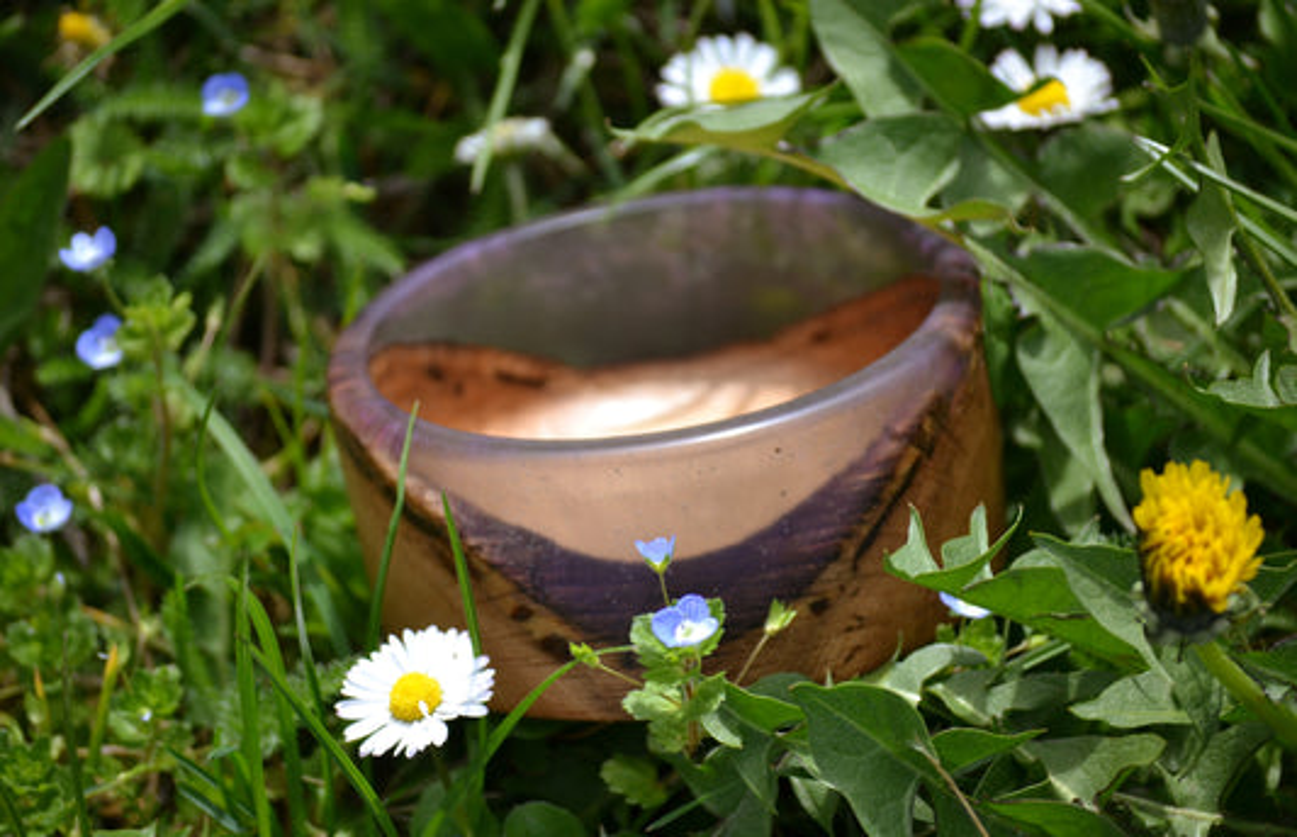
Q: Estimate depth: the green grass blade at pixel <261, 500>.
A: 14.2 in
